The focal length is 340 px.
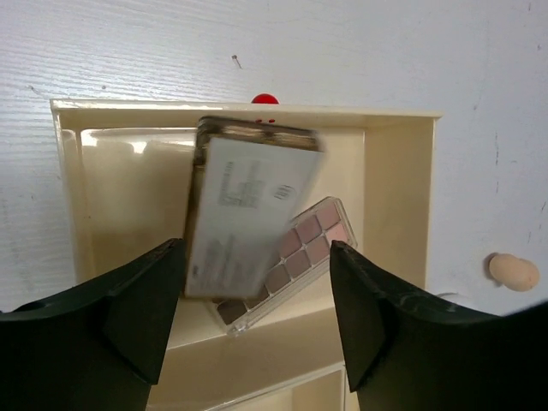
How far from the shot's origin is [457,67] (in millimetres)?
327

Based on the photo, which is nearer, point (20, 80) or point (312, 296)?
point (20, 80)

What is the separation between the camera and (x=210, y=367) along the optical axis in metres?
0.222

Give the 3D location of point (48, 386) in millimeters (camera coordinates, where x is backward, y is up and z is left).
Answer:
(-64, -34, 42)

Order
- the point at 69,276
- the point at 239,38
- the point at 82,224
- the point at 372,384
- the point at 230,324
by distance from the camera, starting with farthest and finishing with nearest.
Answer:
the point at 230,324 → the point at 239,38 → the point at 69,276 → the point at 82,224 → the point at 372,384

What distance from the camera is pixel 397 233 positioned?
26.6cm

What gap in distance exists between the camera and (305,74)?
258 mm

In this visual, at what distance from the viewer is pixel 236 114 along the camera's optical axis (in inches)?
6.71

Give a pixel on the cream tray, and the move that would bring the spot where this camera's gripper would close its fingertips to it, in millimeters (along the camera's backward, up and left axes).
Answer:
(398, 185), offset (-111, 35, -107)

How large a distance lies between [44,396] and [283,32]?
25.2 centimetres

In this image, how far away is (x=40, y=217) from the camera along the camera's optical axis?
7.84 inches

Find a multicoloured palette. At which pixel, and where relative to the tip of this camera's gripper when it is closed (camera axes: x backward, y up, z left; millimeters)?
(310, 242), offset (-124, -11, -40)

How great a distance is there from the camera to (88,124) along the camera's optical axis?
0.187 meters

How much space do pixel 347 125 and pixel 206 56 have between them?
0.376 feet

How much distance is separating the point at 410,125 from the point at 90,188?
0.220 meters

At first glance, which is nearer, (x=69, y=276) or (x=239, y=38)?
(x=69, y=276)

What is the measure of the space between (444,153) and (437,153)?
1.2 cm

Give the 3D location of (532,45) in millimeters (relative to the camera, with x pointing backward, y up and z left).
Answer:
(-370, 181, -294)

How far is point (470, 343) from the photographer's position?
4.6cm
